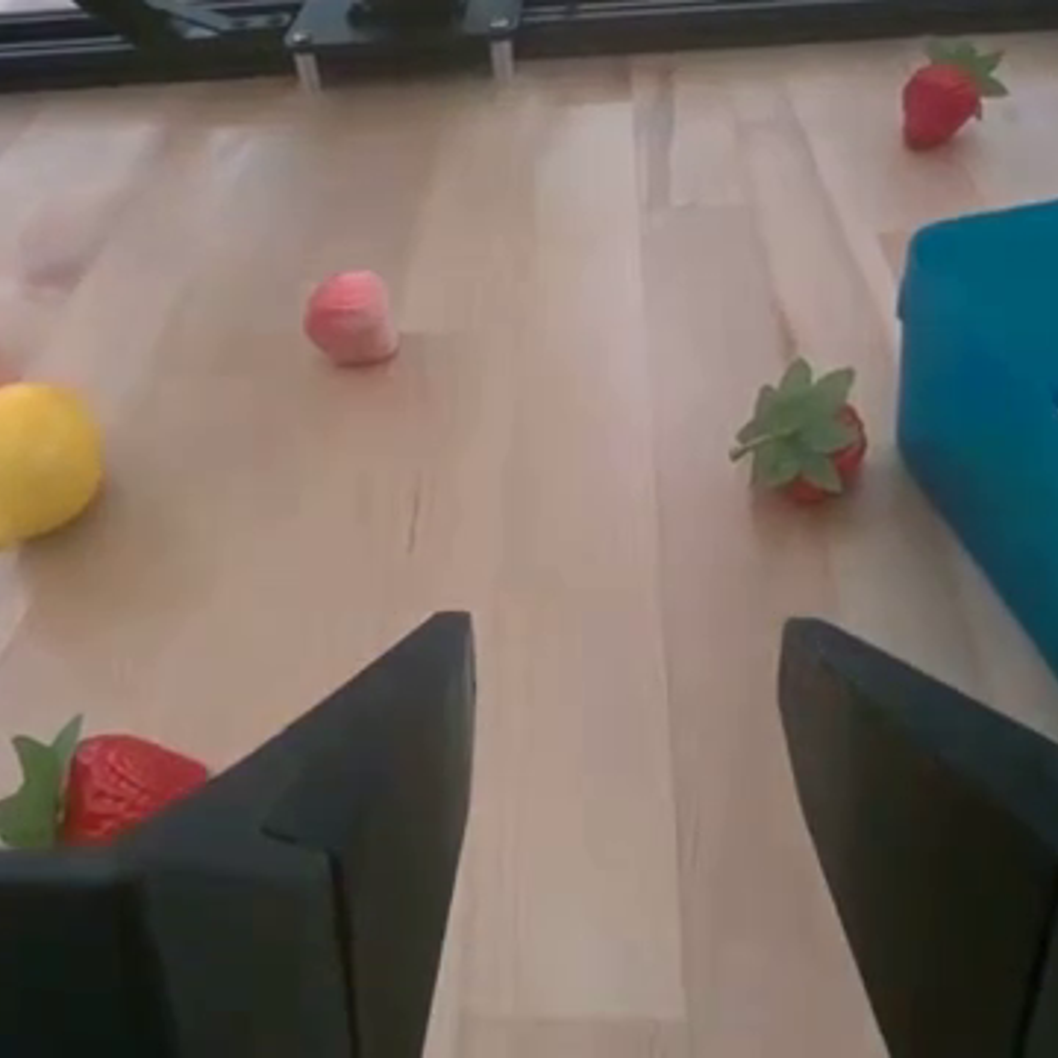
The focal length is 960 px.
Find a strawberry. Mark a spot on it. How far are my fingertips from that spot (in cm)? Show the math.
Where the fingertips would meet: at (625, 688), depth: about 10.9 cm
Strawberry: at (941, 92), depth: about 41.0 cm
Ahead = object depth - fingertip depth = 41.0 - 10.9 = 30.1 cm
Right of the fingertips: about 16.7 cm
Down from the fingertips: about -20.5 cm
Total distance = sqrt(ahead^2 + right^2 + down^2) = sqrt(30.1^2 + 16.7^2 + (-20.5)^2) = 40.1 cm
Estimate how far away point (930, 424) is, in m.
0.27
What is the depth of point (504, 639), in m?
0.27
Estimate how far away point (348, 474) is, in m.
0.31
